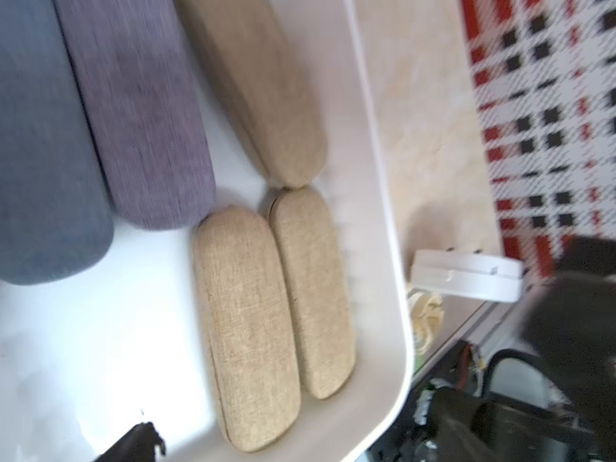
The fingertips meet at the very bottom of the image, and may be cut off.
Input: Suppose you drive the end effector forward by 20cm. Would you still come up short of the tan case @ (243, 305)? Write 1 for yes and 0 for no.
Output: 0
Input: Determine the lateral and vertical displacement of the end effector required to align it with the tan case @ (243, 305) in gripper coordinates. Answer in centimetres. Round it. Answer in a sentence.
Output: Shift 3cm left and 3cm down.
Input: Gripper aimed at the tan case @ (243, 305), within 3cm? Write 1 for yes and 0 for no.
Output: 0
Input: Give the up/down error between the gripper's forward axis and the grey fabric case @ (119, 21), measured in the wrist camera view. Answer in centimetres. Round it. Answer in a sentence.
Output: That's 12cm up, gripper frame.
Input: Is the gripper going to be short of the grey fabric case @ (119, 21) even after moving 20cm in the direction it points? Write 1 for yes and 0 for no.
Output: 0
